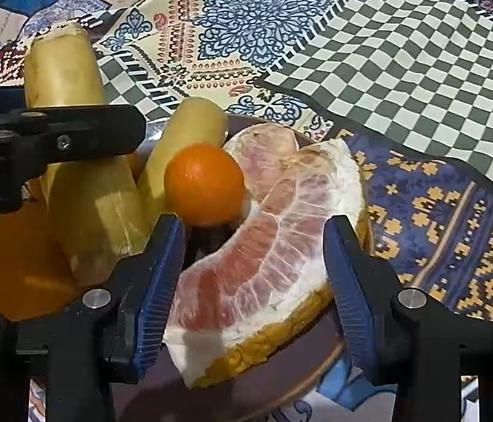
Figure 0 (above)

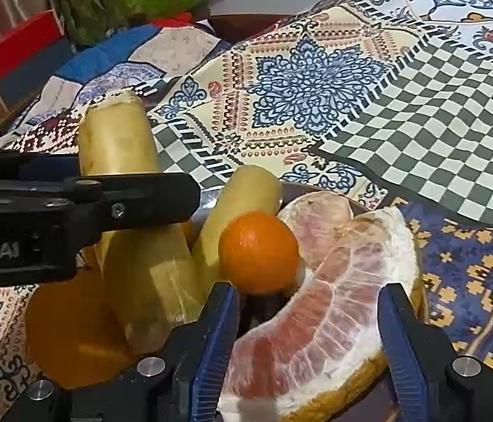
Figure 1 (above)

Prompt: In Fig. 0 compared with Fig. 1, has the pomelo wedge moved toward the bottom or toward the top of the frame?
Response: Toward the top

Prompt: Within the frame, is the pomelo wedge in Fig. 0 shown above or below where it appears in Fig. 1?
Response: Above

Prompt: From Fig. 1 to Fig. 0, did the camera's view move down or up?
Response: Down

